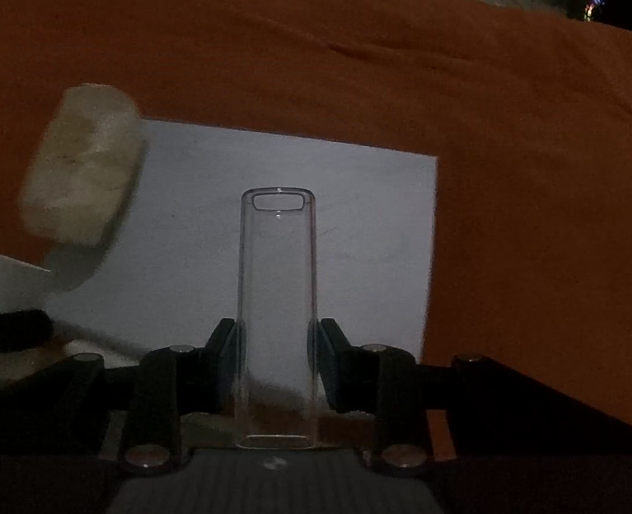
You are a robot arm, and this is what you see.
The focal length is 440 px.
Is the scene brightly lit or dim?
Dim, with dark shadows
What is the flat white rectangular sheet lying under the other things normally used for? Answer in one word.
Writing
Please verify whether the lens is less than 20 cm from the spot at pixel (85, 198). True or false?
false
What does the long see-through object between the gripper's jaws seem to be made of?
Clear plastic or glass
